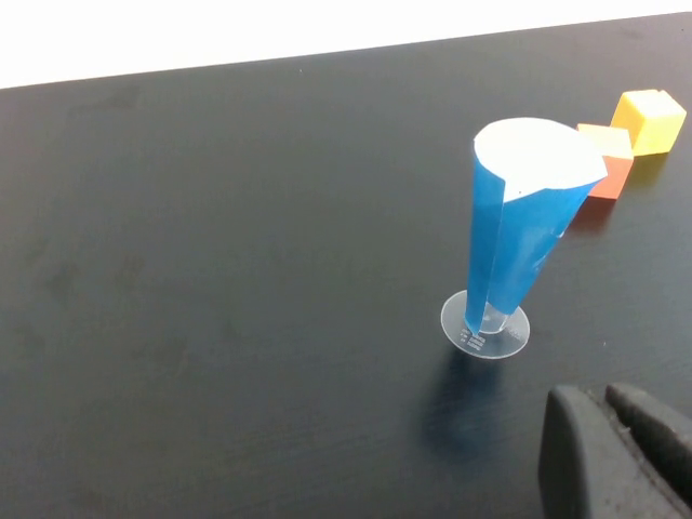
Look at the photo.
Camera-wise, pixel (287, 471) or pixel (50, 51), which is closer? -> pixel (287, 471)
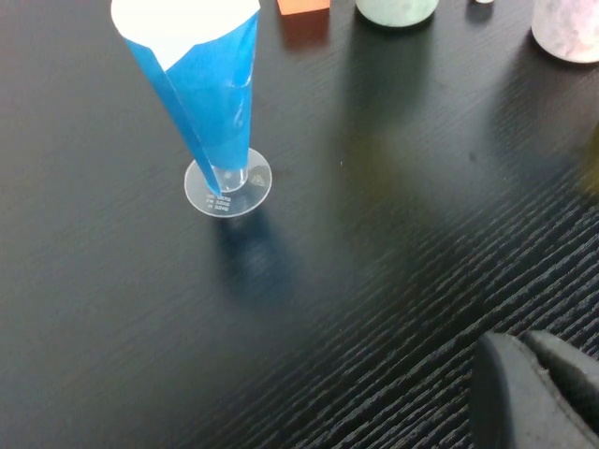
Camera-wise, pixel (342, 145) or pixel (539, 359), which is closer? -> pixel (539, 359)
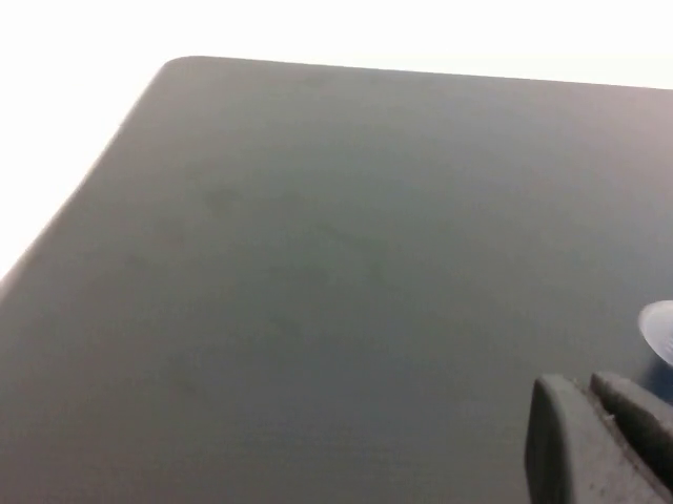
Camera-wise, pixel (54, 487) or pixel (21, 338), which is closer? -> pixel (54, 487)
